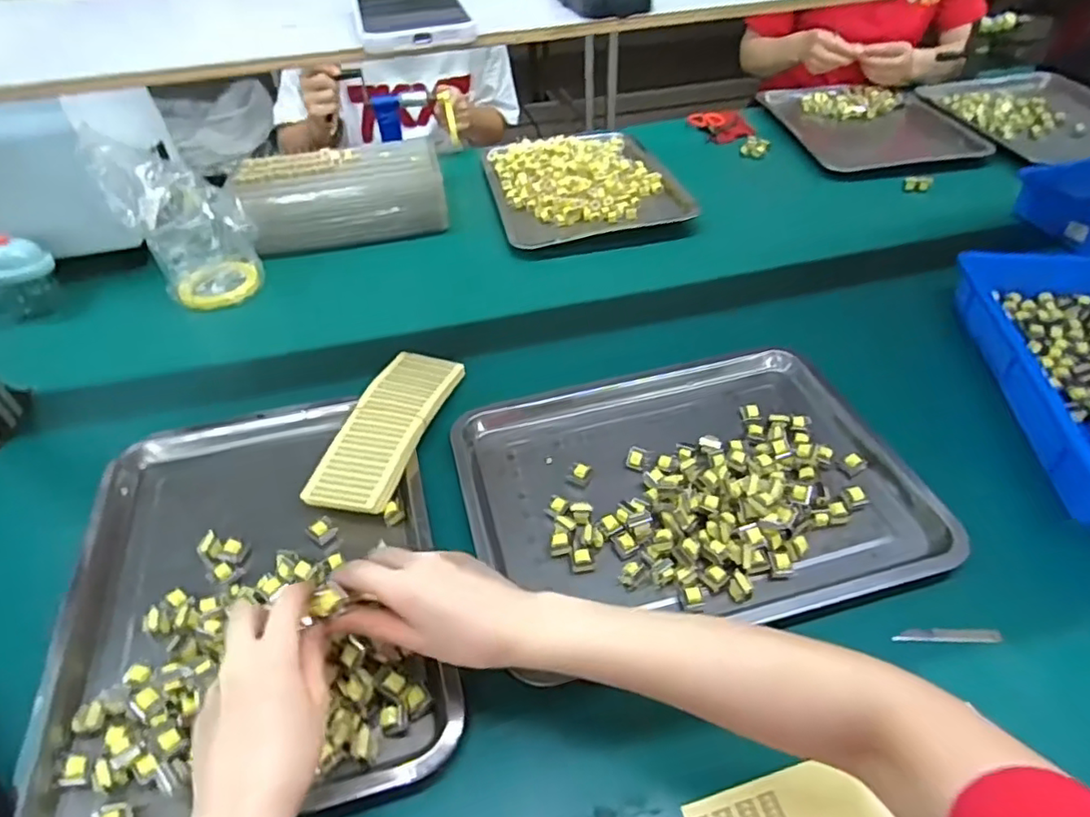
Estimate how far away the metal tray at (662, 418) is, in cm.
57.9
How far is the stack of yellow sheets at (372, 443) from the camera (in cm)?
62.3
